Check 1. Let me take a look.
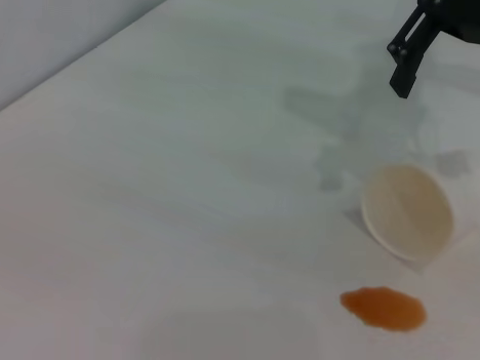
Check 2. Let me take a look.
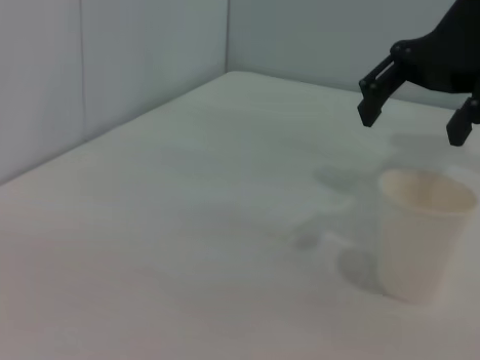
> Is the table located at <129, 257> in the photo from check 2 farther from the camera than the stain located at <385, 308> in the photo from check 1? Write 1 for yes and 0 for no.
1
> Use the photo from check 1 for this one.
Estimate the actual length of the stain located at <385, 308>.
2.1 inches.
